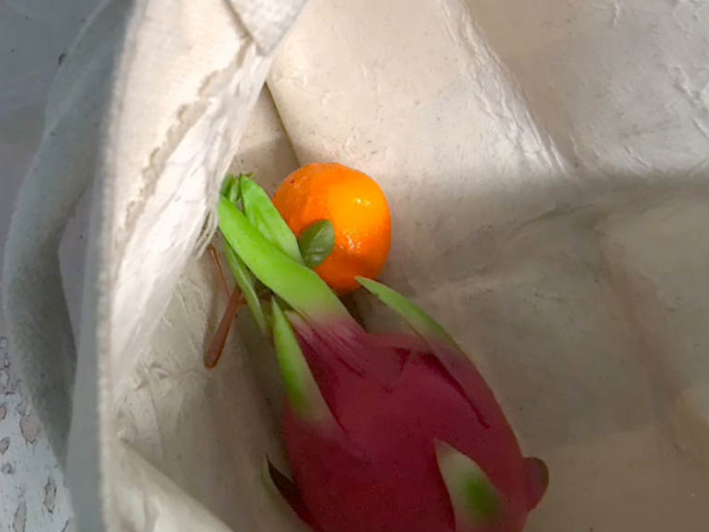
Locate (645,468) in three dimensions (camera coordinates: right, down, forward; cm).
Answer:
(10.7, 7.4, 30.7)

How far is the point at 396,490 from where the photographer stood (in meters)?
0.222

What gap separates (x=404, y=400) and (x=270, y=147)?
13.5 cm

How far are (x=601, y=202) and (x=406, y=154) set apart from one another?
0.254ft

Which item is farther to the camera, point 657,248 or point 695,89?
point 657,248

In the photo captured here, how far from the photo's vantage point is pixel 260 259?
0.718 feet

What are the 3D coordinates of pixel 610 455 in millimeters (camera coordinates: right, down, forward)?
(96, 71, 311)

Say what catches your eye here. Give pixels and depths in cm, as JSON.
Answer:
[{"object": "dragon fruit", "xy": [406, 468], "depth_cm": 22.1}]

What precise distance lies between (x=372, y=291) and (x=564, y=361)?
101mm

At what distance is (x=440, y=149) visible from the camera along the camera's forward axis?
30.2 cm

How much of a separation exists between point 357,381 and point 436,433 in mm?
27

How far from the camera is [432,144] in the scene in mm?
301

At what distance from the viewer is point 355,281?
27.1 cm

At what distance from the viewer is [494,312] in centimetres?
32.5

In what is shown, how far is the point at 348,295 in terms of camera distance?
27.3cm

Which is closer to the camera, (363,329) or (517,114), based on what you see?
(363,329)

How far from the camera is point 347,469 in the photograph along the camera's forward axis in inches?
8.71
